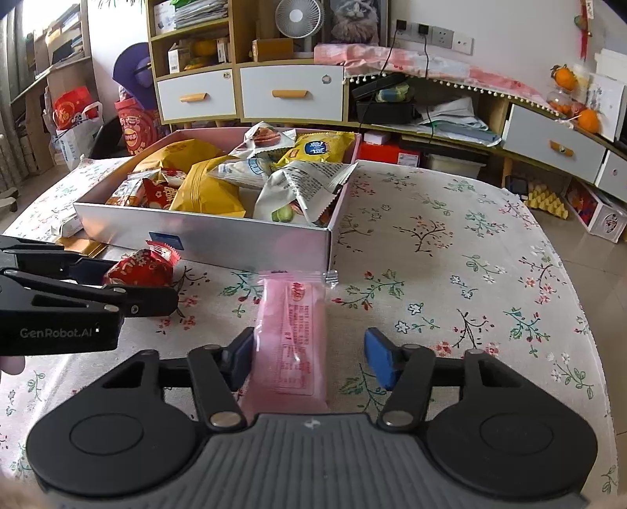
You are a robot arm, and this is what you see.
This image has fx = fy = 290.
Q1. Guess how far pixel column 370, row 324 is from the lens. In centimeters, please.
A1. 17.4

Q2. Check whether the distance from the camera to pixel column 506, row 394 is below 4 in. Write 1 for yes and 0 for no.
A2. 1

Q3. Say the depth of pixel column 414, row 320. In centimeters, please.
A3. 17.6

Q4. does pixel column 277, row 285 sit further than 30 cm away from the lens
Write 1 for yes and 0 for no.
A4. 0

